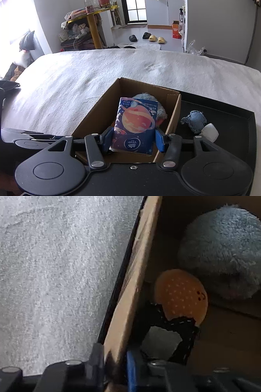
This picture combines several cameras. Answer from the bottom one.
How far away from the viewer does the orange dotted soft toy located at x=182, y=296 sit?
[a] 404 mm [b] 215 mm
[b] 215 mm

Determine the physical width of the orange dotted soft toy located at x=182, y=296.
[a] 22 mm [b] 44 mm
[b] 44 mm

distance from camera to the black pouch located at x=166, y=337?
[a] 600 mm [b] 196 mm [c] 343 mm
[b] 196 mm

